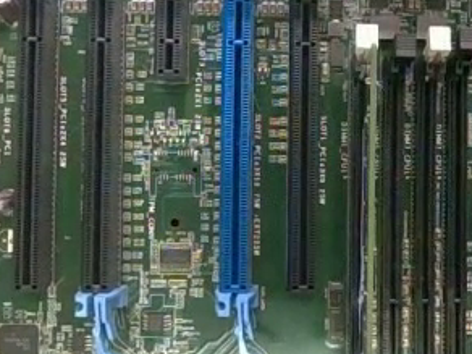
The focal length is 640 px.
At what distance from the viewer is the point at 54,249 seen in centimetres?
20.9

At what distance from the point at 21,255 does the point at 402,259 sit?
0.378 feet

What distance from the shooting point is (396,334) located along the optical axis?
0.20m

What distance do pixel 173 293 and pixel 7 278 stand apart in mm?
52

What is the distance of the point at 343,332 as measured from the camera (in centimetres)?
20.1

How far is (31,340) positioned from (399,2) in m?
0.16

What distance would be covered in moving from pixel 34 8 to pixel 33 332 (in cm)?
9.9

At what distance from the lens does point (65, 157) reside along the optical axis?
0.682ft

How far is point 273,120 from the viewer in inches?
7.97

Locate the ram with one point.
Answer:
[372,207]

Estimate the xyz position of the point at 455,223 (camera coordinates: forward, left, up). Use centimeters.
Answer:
(19.6, -7.0, -1.5)

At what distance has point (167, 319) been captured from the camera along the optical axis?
0.21m

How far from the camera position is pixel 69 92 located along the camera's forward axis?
20.8 centimetres

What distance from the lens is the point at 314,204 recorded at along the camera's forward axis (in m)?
0.20

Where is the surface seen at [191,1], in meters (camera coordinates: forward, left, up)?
(0.205, 0.014, 0.056)
